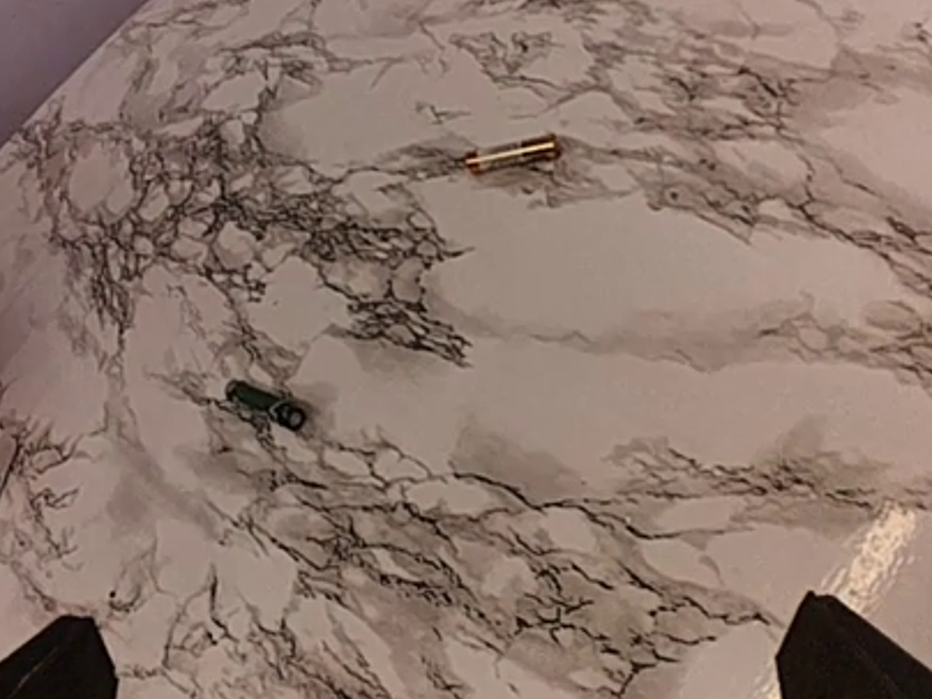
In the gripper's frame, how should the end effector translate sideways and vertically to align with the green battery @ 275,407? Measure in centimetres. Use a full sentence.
Move the gripper 6.8 centimetres to the left and 11.0 centimetres down.
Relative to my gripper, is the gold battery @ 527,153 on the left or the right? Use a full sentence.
From the hand's current position, the gold battery @ 527,153 is to the right.
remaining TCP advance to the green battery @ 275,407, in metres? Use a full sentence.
Projected onto the approach axis, the distance from the fingertips to the green battery @ 275,407 comes to 0.203 metres.
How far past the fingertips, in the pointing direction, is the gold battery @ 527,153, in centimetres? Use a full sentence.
The fingertips would draw even with the gold battery @ 527,153 after a forward move of 28.3 centimetres.
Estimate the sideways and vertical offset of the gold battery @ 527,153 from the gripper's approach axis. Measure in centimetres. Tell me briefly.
It's 4.1 centimetres to the right and 2.7 centimetres down.
